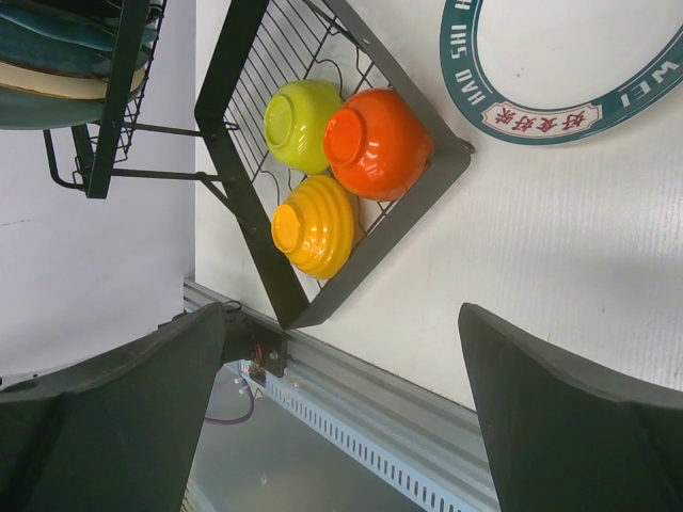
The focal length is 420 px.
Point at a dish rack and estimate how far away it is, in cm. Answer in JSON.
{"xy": [273, 43], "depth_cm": 59.1}
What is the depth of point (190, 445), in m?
0.117
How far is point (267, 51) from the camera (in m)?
0.602
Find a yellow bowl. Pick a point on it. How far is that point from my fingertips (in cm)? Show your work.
Where the fingertips would meet: at (338, 310), depth ≈ 14.9 cm
Yellow bowl: at (300, 111), depth ≈ 44.6 cm
Ahead = object depth - fingertip depth = 44.6 - 14.9 = 29.7 cm
Right of the fingertips ≈ -4.4 cm
Down from the fingertips ≈ -17.9 cm
Straight-line distance = √(ahead² + right² + down²) = √(29.7² + (-4.4)² + (-17.9)²) = 35.0 cm
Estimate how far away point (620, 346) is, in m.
0.295
